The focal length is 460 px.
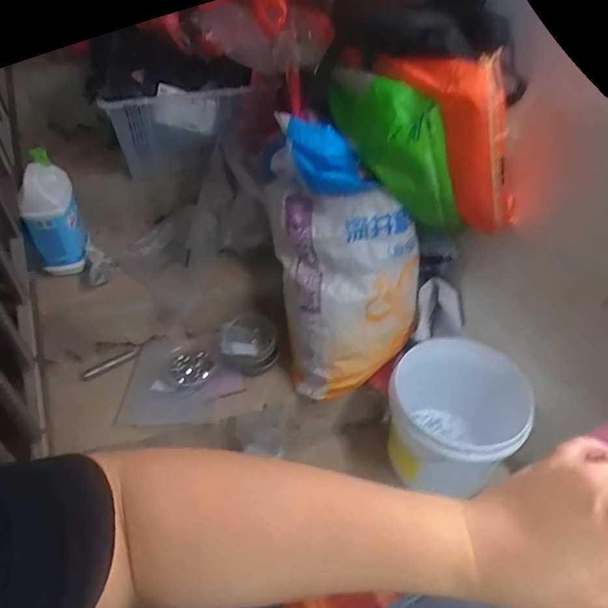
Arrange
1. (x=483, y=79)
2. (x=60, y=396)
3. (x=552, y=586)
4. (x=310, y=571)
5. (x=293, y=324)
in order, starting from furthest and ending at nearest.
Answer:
(x=60, y=396) > (x=293, y=324) > (x=483, y=79) > (x=310, y=571) > (x=552, y=586)

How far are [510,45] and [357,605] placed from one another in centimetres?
84.5

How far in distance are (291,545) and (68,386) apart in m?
1.029

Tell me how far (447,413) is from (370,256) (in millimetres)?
514

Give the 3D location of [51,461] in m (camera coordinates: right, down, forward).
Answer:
(-0.147, 0.092, 0.266)

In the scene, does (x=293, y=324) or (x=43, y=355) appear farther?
(x=43, y=355)

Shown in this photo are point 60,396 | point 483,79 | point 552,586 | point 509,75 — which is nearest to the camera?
point 552,586

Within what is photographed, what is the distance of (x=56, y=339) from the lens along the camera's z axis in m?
1.105

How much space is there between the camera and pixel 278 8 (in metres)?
0.906

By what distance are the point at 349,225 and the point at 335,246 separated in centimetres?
4.9

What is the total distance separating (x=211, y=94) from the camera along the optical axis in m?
1.099

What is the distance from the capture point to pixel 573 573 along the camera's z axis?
223 millimetres

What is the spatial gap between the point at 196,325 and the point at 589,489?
1.079 metres

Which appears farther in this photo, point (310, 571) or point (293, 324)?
point (293, 324)

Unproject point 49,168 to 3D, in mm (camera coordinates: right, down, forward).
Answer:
(-588, -313, 1058)

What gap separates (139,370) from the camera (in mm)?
1105

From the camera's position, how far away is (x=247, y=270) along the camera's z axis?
3.707 feet

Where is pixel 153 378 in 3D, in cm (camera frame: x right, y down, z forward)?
(-35.3, 17.6, 107.7)

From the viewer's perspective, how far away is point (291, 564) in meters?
0.254

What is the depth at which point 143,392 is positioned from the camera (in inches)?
41.34

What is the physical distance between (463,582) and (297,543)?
0.089 meters

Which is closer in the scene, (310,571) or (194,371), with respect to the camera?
(310,571)

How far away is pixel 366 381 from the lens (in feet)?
3.332
